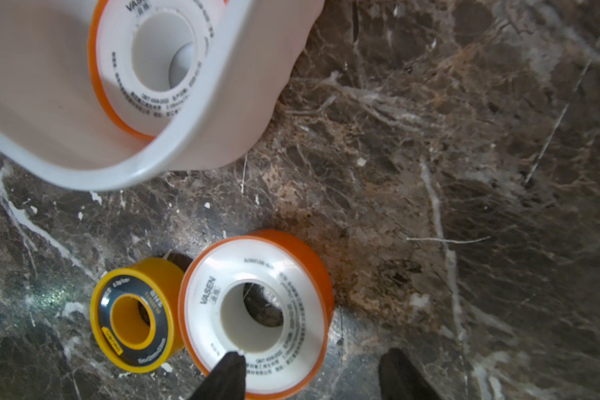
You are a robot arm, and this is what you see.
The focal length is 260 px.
How far do the fingertips need to slide left or right to match up with the plain yellow spool at (136, 290)?
[A] left by 9.4 cm
[B] right by 9.4 cm
[A]

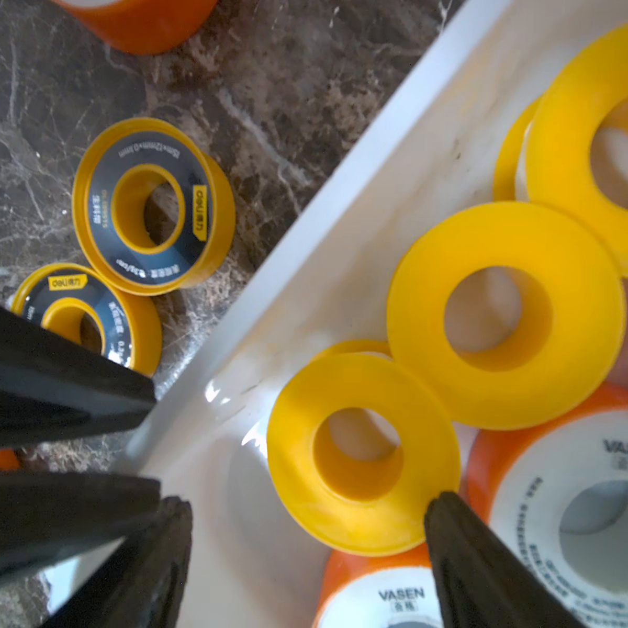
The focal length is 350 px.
How far do the fingertips need to slide left or right to match up with the orange spool at (144, 27)?
[A] right by 5.8 cm
[B] left by 5.8 cm
[B]

